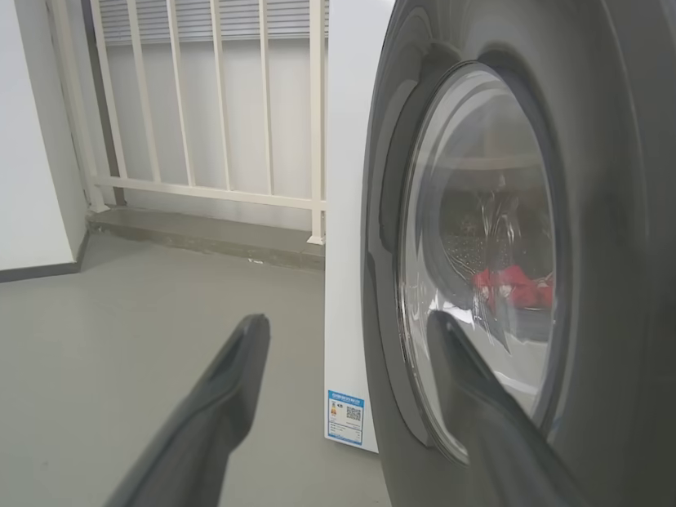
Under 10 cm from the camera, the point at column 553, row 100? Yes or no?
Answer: no
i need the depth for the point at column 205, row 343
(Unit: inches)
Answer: About 42.7 in from the camera.
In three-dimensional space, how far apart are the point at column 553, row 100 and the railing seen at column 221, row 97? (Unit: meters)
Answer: 1.577 m or so.
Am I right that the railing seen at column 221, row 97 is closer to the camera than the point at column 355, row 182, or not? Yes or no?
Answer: no
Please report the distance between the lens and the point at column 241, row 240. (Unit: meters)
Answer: Estimated at 1.669 m.
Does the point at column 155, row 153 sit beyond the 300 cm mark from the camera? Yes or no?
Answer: no
